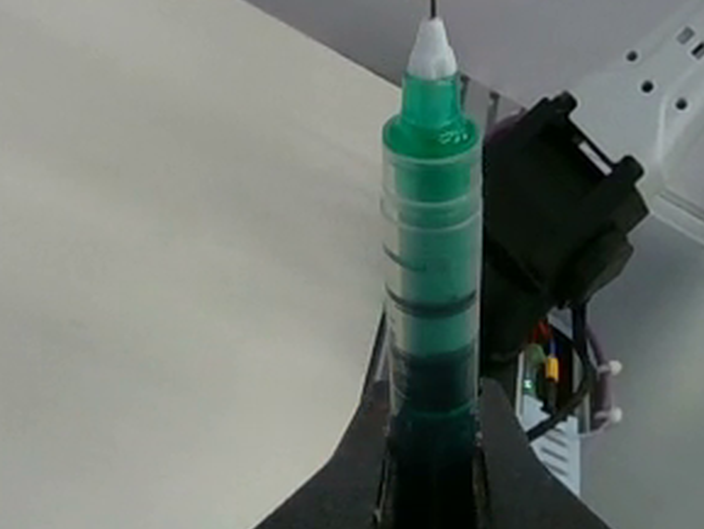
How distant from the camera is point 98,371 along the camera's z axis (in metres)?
0.430

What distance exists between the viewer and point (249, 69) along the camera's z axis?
2.159 ft

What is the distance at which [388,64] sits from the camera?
802 millimetres

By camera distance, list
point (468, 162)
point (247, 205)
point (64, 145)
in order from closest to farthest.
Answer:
1. point (468, 162)
2. point (64, 145)
3. point (247, 205)

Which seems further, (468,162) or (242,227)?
(242,227)

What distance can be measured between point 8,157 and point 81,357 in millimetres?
127

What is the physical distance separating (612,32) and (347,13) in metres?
0.215

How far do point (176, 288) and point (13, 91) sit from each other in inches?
5.88

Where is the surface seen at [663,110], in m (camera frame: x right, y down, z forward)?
(0.149, -0.073, 0.446)

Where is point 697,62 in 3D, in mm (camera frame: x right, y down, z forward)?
(165, -96, 442)

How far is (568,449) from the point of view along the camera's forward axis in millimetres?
531

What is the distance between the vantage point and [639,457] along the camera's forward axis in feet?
1.824

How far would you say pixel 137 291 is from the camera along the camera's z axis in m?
0.473

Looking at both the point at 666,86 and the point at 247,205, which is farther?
the point at 247,205

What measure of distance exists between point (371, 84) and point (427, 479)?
63.3 cm

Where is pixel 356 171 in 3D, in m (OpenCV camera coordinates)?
(0.004, -0.060, 0.632)

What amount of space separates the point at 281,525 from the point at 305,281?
444 millimetres

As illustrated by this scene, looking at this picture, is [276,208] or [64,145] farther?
[276,208]

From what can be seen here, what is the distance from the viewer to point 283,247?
0.543 m

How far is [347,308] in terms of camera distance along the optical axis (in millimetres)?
533

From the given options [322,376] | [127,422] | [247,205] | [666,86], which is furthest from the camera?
[247,205]

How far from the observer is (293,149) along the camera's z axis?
0.615 meters

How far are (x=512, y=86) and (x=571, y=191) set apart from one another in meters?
0.356
